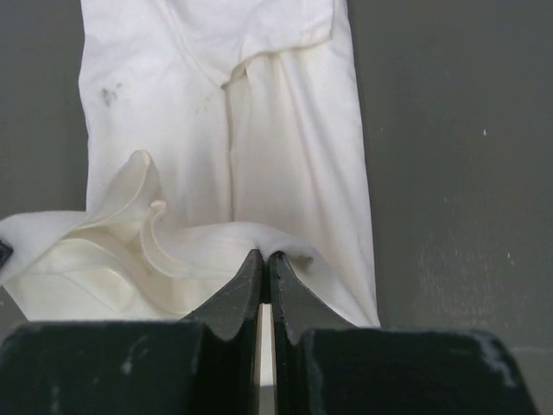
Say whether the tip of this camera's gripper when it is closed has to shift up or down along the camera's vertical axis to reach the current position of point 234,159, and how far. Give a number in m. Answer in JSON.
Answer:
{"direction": "up", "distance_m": 0.060}

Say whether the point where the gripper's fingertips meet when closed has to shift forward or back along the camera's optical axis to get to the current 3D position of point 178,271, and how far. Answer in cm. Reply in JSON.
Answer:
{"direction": "forward", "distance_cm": 3.4}

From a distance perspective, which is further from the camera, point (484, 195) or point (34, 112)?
point (34, 112)

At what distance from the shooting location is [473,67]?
23.3cm

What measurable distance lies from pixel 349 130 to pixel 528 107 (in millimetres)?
118

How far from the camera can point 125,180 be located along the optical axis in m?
0.210

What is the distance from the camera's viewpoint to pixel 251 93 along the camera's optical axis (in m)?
0.259

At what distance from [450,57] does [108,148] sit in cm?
27.7

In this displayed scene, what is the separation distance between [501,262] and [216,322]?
220mm

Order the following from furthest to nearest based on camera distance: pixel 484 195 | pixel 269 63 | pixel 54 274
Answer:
pixel 269 63 → pixel 484 195 → pixel 54 274

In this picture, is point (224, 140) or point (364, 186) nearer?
point (364, 186)

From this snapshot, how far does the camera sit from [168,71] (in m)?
0.281

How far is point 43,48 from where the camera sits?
33.0cm

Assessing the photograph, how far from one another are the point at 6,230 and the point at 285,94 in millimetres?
199

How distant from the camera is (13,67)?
339 mm

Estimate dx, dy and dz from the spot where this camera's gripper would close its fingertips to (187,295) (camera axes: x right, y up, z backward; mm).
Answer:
(-49, -30, -51)

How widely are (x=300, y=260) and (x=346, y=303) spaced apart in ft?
0.150

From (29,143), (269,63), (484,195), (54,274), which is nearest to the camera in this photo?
(54,274)

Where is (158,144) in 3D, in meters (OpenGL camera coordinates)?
(-0.097, 0.054, -0.278)

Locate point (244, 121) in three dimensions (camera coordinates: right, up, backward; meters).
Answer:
(-0.024, 0.068, -0.260)

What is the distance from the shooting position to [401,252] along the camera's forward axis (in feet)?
0.782

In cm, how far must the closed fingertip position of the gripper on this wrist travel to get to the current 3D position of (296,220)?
10.0

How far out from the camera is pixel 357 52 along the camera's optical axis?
25.4cm

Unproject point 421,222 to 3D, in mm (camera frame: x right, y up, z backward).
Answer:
(101, -9, -236)

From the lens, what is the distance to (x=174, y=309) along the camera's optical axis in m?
0.203

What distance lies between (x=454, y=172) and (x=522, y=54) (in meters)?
0.090
